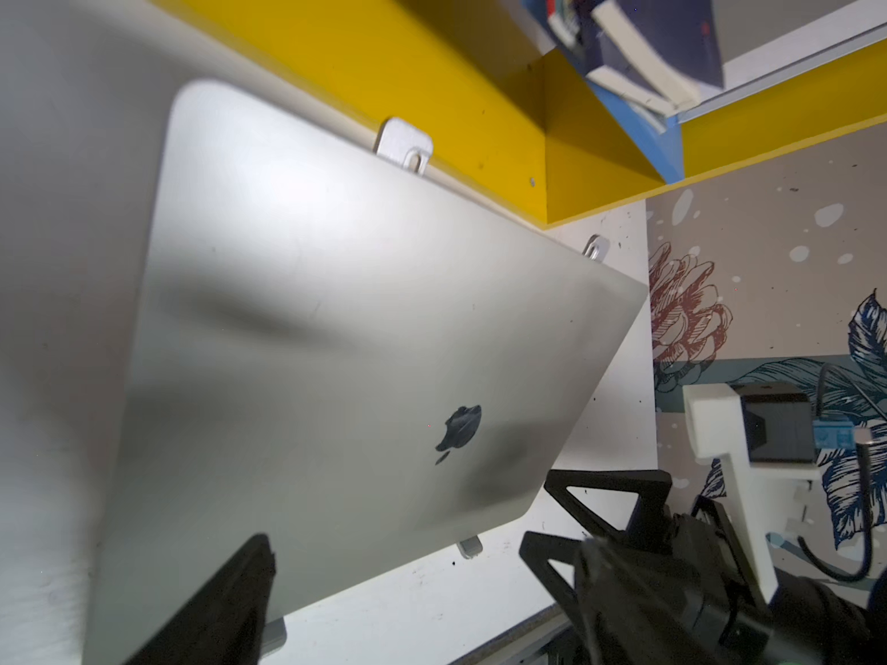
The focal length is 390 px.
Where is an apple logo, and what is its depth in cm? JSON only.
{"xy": [463, 422], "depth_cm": 21.1}
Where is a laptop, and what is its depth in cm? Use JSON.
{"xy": [376, 341], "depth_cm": 14.8}
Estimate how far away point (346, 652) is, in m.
0.236
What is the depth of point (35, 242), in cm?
15.8
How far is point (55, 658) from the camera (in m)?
0.152
